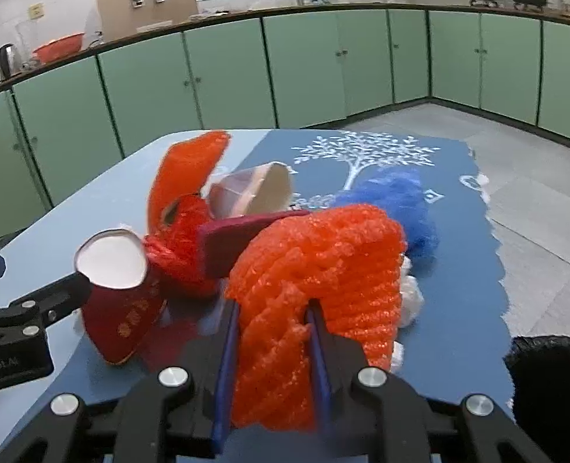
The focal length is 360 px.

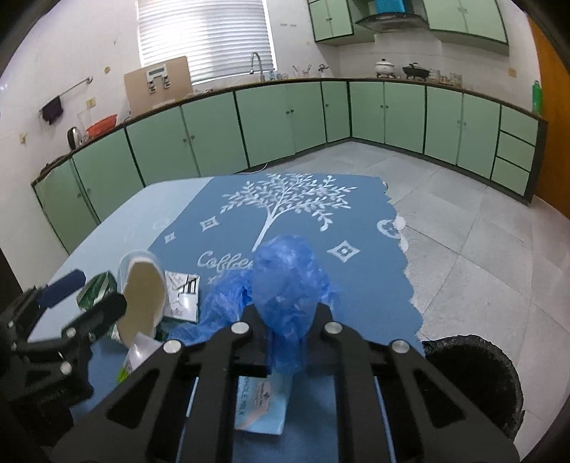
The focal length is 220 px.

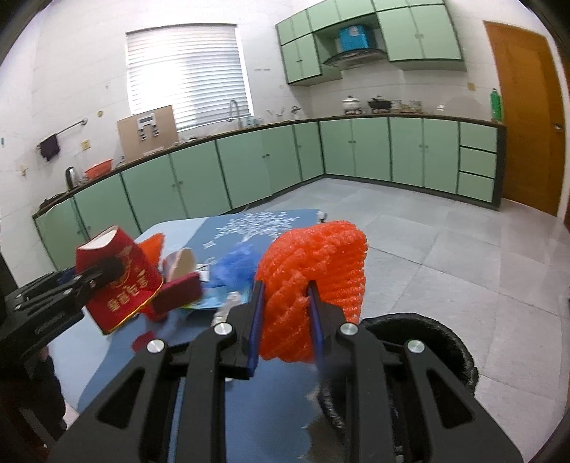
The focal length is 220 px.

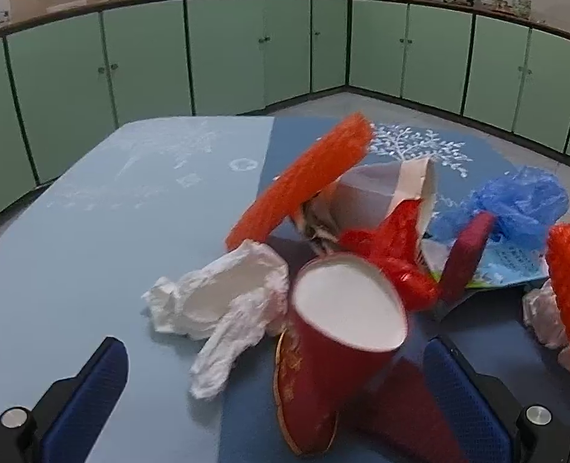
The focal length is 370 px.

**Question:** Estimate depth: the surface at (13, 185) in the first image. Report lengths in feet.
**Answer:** 4.3

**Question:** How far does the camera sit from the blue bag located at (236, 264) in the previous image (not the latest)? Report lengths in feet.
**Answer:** 0.9

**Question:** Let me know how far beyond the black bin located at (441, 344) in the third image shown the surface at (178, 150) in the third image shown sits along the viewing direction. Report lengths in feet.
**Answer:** 3.9

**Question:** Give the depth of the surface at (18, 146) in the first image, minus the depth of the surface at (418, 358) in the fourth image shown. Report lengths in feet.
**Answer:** 3.4

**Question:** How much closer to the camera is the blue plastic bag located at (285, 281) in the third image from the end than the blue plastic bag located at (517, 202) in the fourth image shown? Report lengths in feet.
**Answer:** 0.5

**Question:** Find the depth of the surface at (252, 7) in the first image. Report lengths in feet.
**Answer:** 6.1

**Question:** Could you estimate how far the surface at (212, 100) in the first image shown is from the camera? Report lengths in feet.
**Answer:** 5.6

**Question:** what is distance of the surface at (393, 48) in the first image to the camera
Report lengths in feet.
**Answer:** 6.9

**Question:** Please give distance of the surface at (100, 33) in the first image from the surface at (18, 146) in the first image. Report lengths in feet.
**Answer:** 2.7

